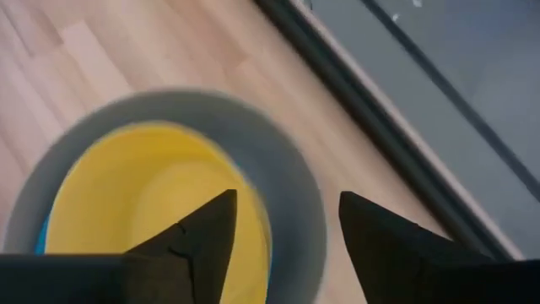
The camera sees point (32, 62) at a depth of 215 mm.
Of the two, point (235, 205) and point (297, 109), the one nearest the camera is point (235, 205).
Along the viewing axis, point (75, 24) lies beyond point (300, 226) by 32 mm.
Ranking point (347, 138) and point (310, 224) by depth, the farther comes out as point (347, 138).
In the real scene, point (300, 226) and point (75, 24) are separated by 249 mm, point to point.
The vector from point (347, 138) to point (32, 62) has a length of 263 mm.
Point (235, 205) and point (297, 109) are 151 mm apart.
